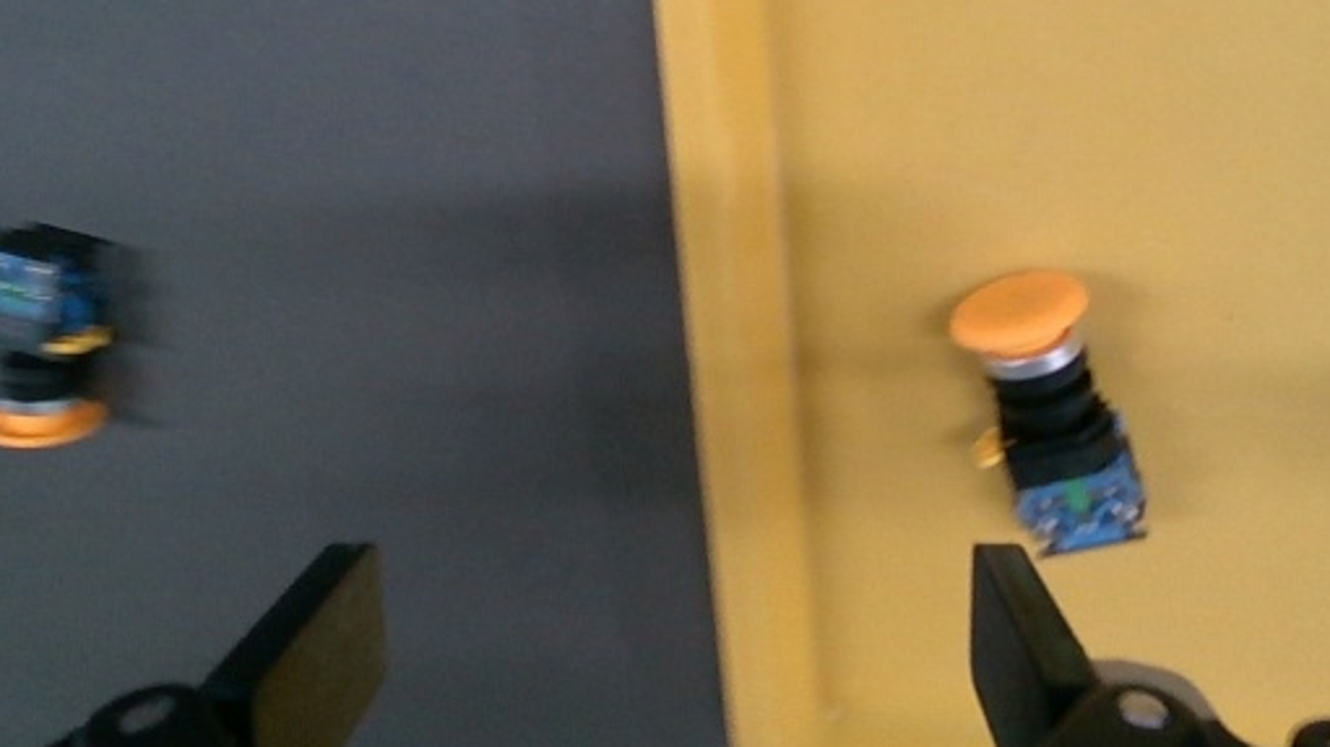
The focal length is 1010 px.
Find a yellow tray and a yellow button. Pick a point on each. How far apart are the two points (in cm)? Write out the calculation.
Yellow tray: pixel (1180, 27), depth ≈ 27.4 cm
Yellow button: pixel (1013, 318), depth ≈ 28.0 cm
Gap across the image ≈ 9.1 cm
Depth gap = 28.0 − 27.4 = 0.6 cm
Straight-line distance = √(gap across the image² + depth gap²) = √(9.1² + 0.6²) = 9.1 cm
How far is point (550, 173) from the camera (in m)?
0.330
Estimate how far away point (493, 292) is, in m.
0.348
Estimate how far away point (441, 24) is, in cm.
32.3
